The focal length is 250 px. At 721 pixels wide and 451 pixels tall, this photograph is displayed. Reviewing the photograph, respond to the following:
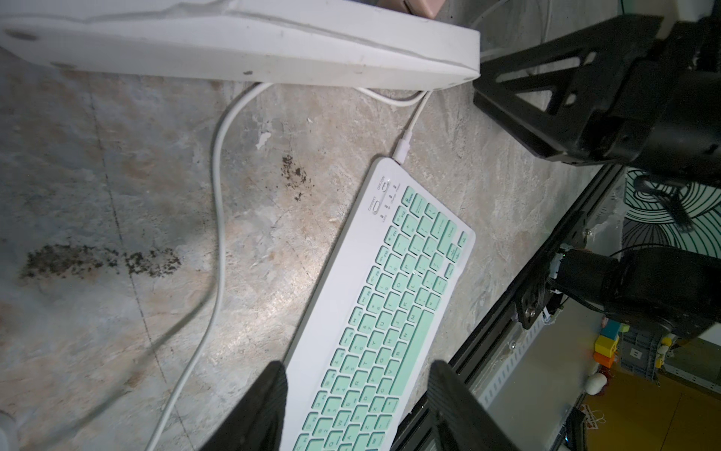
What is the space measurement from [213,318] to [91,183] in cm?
8.2

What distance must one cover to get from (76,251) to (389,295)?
0.630 feet

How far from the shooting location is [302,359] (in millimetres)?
184

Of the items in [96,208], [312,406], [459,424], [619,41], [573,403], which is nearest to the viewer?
[459,424]

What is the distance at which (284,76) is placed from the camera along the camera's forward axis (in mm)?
135

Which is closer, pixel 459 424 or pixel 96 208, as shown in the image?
pixel 459 424

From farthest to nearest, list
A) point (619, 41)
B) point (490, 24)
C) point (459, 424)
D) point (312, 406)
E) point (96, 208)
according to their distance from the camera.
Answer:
point (490, 24)
point (312, 406)
point (619, 41)
point (96, 208)
point (459, 424)

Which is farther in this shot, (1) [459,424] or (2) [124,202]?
(2) [124,202]

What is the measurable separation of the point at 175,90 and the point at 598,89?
238 mm

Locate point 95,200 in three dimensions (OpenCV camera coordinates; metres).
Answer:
(-0.119, -0.012, 0.115)

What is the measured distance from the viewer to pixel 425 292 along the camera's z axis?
0.241m

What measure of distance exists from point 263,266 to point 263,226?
0.024 m

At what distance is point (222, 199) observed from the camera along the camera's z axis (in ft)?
0.465

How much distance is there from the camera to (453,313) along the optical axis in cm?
27.8

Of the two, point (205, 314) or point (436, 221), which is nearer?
point (205, 314)

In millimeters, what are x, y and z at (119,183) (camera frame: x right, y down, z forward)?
(-111, -20, 118)

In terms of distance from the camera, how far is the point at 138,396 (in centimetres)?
13.7

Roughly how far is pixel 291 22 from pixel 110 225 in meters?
0.122

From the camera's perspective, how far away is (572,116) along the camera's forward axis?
163mm

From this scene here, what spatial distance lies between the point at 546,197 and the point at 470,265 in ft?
0.548

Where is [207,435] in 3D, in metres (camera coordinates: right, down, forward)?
(-0.095, 0.123, 0.162)

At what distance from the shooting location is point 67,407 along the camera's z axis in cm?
12.3

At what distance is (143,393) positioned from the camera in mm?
138
